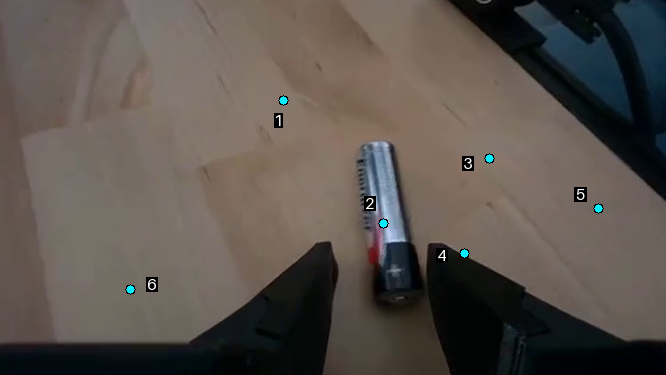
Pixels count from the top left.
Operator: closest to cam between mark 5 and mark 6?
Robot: Mark 6.
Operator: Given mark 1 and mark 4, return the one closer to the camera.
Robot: Mark 4.
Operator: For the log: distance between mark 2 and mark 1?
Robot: 6.2 cm.
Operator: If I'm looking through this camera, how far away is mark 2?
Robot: 10.8 cm.
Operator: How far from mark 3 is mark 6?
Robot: 12.1 cm.
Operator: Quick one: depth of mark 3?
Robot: 13.5 cm.
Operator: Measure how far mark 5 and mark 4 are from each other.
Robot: 5.5 cm.
